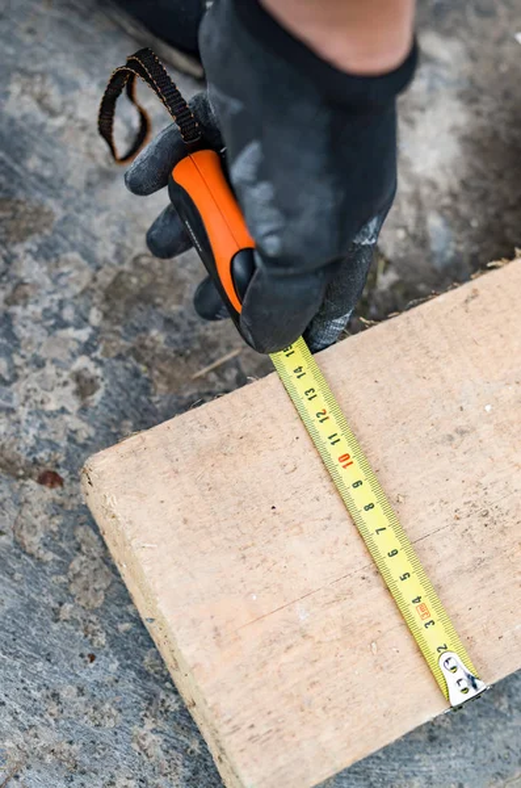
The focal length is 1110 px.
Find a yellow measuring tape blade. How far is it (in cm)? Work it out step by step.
Position in the image: (377, 524)
Endpoints: (285, 348), (469, 698)
Apparent size = √((469 − 285)² + (698 − 348)²) = 395 px
True size ≈ 14.9 cm
Distance from the camera = focal length × true size / apparent size = 1110 × 14.9 / 395 = 41.9 cm
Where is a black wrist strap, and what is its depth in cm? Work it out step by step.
Position in the image: (162, 91)
Endpoints: (117, 68), (188, 150)
Apparent size = √((188 − 117)² + (150 − 68)²) = 108 px
True size ≈ 4.1 cm
Distance from the camera = focal length × true size / apparent size = 1110 × 4.1 / 108 = 42.1 cm
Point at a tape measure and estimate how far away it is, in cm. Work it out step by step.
Position in the image: (293, 369)
Endpoints: (130, 59), (471, 695)
Apparent size = √((471 − 130)² + (695 − 59)²) = 722 px
True size ≈ 27.3 cm
Distance from the camera = focal length × true size / apparent size = 1110 × 27.3 / 722 = 42.0 cm
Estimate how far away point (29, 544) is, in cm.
47.2
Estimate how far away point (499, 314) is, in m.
0.451
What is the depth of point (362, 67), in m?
0.345
